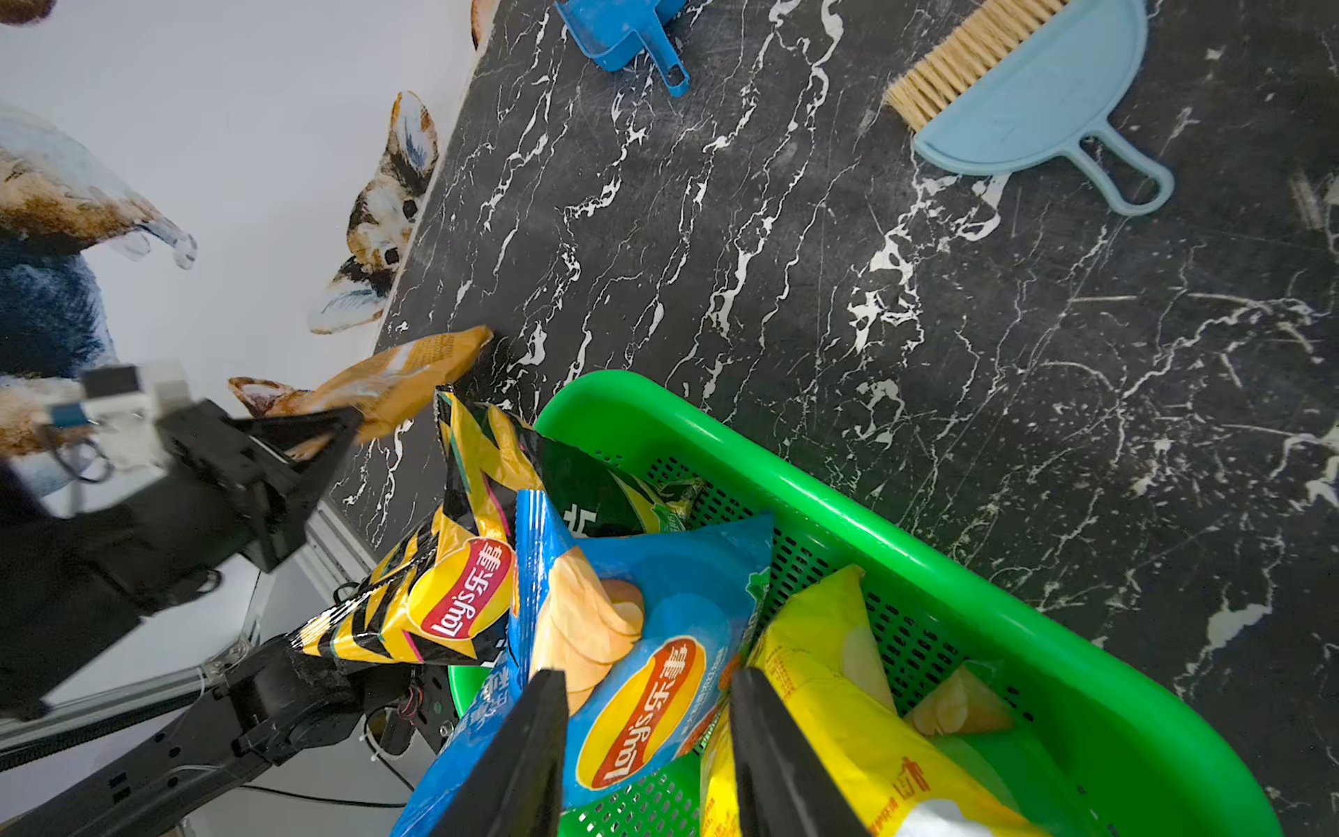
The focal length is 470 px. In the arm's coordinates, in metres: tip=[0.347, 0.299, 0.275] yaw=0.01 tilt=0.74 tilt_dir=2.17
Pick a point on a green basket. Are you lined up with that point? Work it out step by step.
Green basket: pixel (1151, 768)
Where the gripper would land if it went straight down: (819, 552)
Offset right in the image ≈ 0.133 m
Offset up in the image ≈ -0.065 m
Image right, in the arm's axes = (cos(yaw), sin(yaw)) = (cos(0.01), sin(0.01)) = (1.000, 0.010)
Image up, in the arm's axes = (-sin(yaw), cos(yaw)) = (-0.010, 1.000)
Move = offset right · image right + offset up · image up = 0.133 · (1.000, 0.010) + (-0.065) · (-0.010, 1.000) = (0.134, -0.064) m
Target = tip + move = (0.347, 0.299) + (0.134, -0.064) = (0.481, 0.235) m
Length of the move = √(0.134² + (-0.064)²) = 0.148 m
Lined up (within 0.02 m)? 0.148 ≥ 0.02, so no
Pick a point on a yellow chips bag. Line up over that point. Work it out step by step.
Yellow chips bag: pixel (909, 792)
Where the gripper would land if it went straight down: (819, 552)
Offset right in the image ≈ 0.046 m
Offset up in the image ≈ -0.047 m
Image right, in the arm's axes = (cos(yaw), sin(yaw)) = (cos(0.01), sin(0.01)) = (1.000, 0.010)
Image up, in the arm's axes = (-sin(yaw), cos(yaw)) = (-0.010, 1.000)
Move = offset right · image right + offset up · image up = 0.046 · (1.000, 0.010) + (-0.047) · (-0.010, 1.000) = (0.046, -0.047) m
Target = tip + move = (0.347, 0.299) + (0.046, -0.047) = (0.393, 0.252) m
Length of the move = √(0.046² + (-0.047)²) = 0.066 m
Lined up already (within 0.02 m)? 0.066 ≥ 0.02, so no
